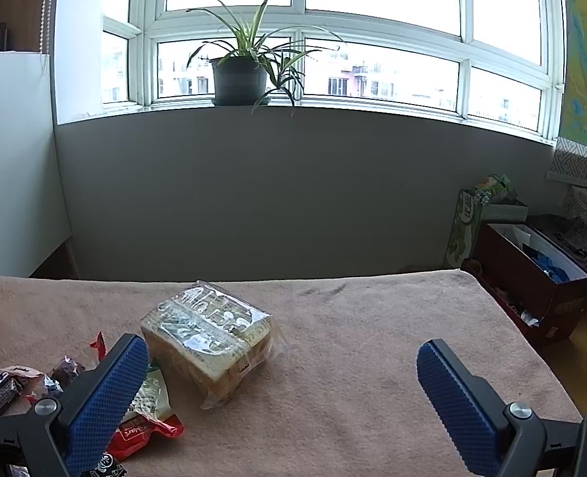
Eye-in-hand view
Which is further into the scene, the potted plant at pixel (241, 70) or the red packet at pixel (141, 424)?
the potted plant
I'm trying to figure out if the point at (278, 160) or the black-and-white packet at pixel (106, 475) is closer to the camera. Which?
the black-and-white packet at pixel (106, 475)
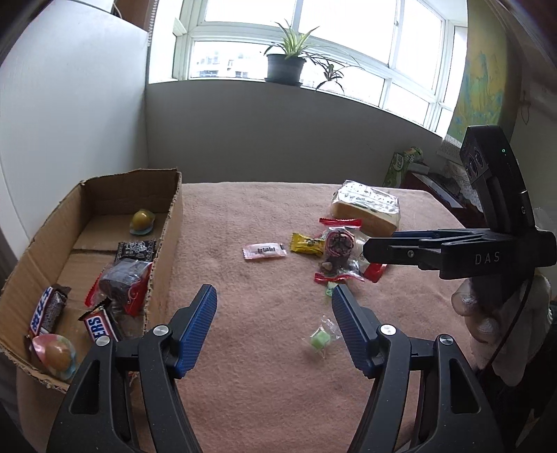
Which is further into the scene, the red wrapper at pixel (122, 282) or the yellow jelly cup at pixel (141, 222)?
the yellow jelly cup
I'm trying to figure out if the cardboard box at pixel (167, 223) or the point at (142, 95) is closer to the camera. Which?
the cardboard box at pixel (167, 223)
